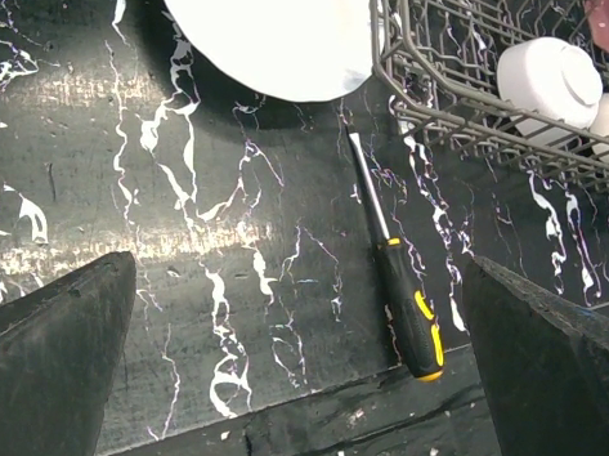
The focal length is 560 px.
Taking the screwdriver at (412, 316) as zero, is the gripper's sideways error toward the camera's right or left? left
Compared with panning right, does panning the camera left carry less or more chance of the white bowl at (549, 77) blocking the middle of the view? less
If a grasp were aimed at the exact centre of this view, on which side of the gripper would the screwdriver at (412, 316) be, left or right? right
